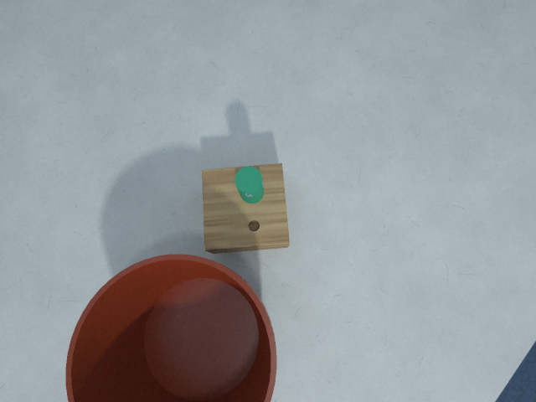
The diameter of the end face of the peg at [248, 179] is 2 centimetres.
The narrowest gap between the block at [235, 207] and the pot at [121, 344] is 1 centimetre.
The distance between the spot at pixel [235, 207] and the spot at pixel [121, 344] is 13 centimetres.
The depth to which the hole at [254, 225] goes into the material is 1 centimetre.
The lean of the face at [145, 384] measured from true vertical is 14°.
